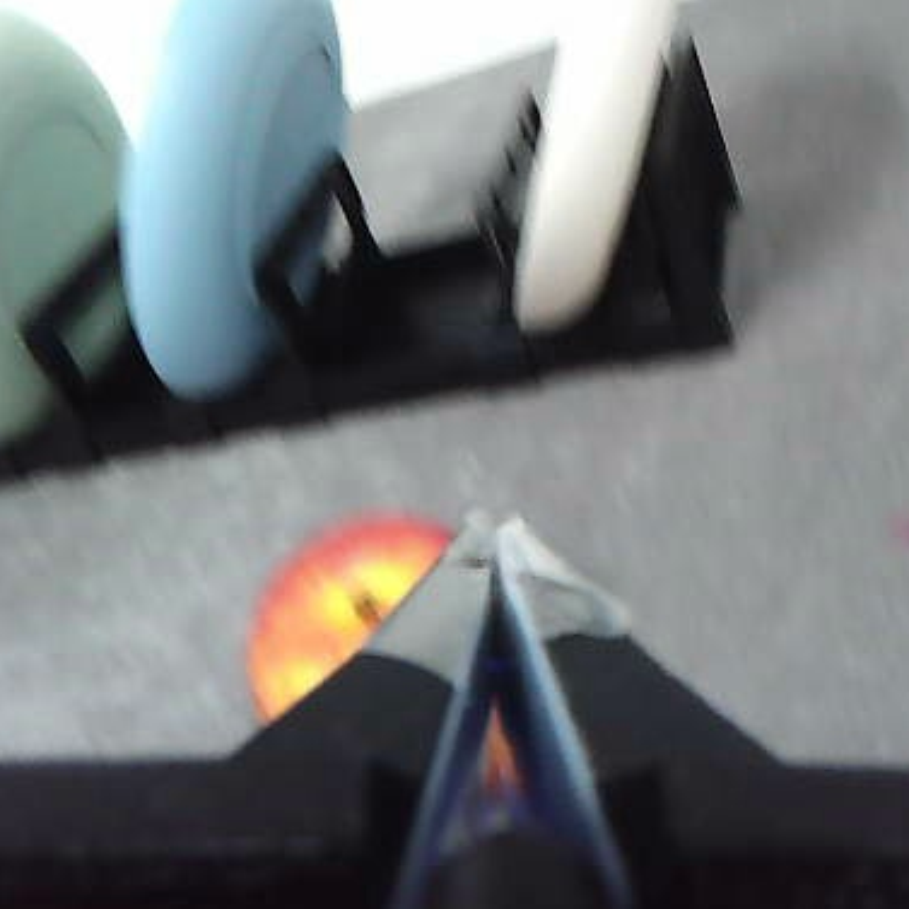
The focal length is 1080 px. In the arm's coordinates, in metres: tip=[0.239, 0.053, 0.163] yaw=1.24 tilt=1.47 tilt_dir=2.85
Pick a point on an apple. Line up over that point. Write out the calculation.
Apple: at (326, 601)
Where the gripper would land: below the image
Offset right in the image ≈ -0.073 m
Offset up in the image ≈ 0.109 m
Image right, in the arm's axes = (cos(yaw), sin(yaw)) = (cos(1.24), sin(1.24)) = (0.325, 0.946)
Image up, in the arm's axes = (-sin(yaw), cos(yaw)) = (-0.946, 0.325)
Move = offset right × image right + offset up × image up = -0.073 × (0.325, 0.946) + 0.109 × (-0.946, 0.325) = (-0.127, -0.034) m
Goal = tip + move = (0.239, 0.053) + (-0.127, -0.034) = (0.112, 0.019) m
Distance to move = √((-0.127)² + (-0.034)²) = 0.131 m
Lined up before moving (within 0.02 m)? 0.131 ≥ 0.02, so no
